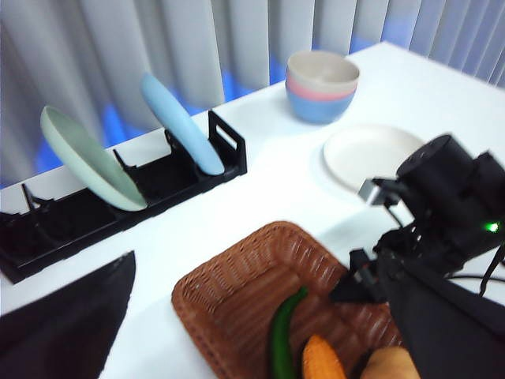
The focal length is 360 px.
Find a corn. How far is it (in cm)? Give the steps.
Position in the image: (323, 358)
Edges: (302, 356), (338, 356)
Apparent span = 338 - 302 = 36 px
Actual span ≈ 3.9 cm
Distance = focal length · actual span / apparent span = 360 · 3.9 / 36 = 39.0 cm
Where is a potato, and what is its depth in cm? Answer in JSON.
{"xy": [390, 365], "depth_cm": 35.4}
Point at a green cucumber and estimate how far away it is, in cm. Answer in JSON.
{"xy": [283, 336], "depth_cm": 41.8}
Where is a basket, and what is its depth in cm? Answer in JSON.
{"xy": [229, 299], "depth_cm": 47.8}
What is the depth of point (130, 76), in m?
0.694
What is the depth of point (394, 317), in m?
0.121
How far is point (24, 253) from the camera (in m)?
0.525
